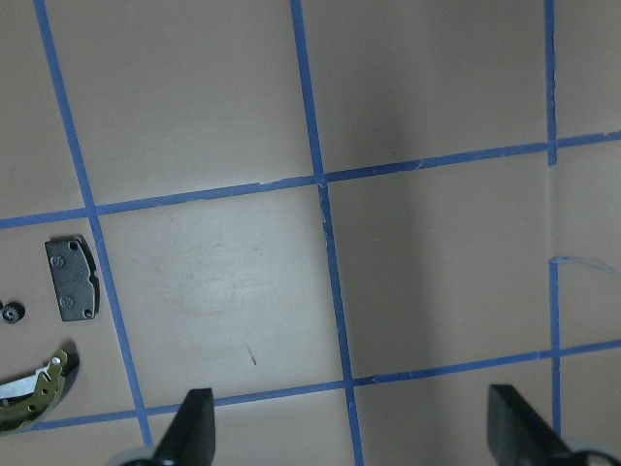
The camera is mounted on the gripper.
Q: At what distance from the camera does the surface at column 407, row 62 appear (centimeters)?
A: 44.4 cm
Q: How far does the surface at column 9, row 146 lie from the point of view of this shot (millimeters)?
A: 448 mm
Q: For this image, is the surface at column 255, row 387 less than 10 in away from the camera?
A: no
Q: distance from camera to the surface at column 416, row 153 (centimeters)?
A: 46.4 cm
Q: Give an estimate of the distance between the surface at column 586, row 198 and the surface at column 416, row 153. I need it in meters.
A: 0.192 m
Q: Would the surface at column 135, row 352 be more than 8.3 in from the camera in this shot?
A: yes
